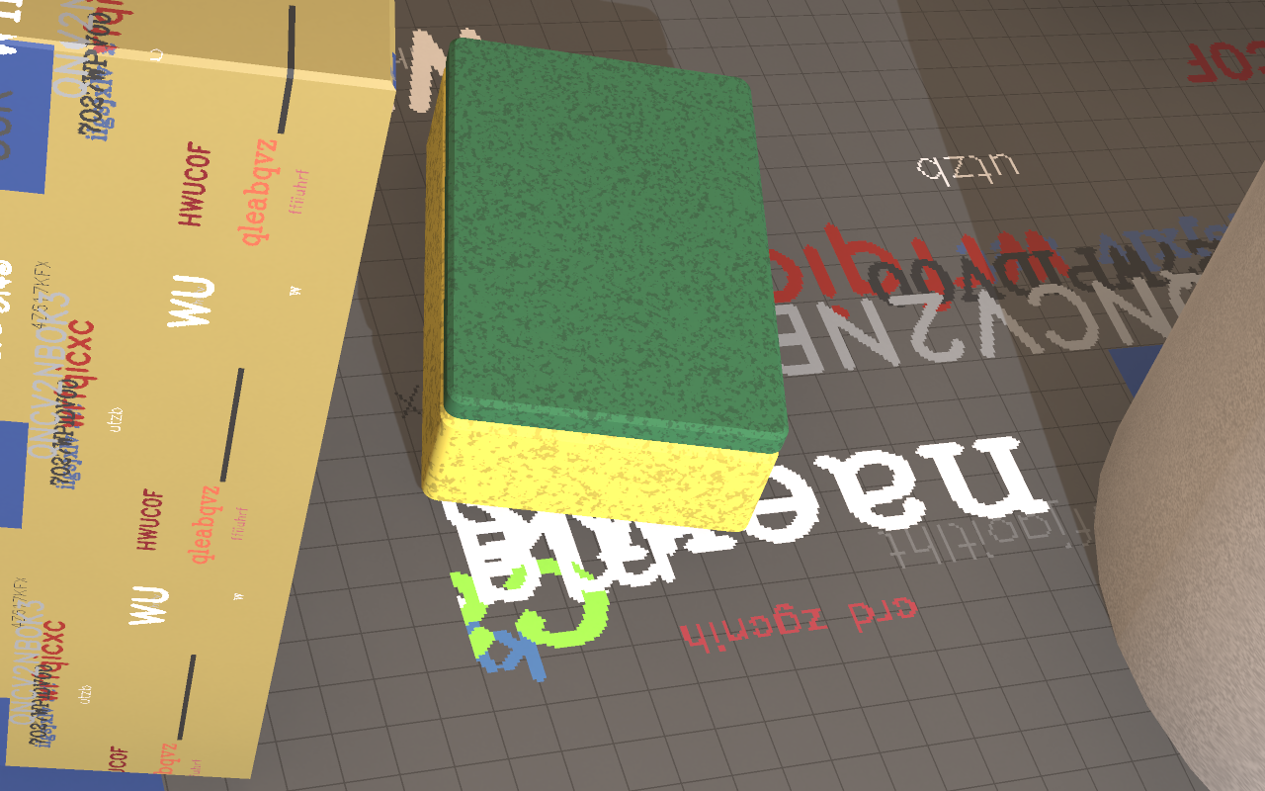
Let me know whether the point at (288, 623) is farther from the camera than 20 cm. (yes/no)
Yes
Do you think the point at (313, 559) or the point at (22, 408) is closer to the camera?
The point at (22, 408)
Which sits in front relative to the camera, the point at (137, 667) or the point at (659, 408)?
The point at (137, 667)
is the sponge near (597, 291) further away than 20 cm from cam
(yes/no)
Yes
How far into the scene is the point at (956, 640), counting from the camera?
45.8 cm
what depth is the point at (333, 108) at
28.9 cm
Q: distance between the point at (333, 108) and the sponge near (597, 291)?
16.7 cm
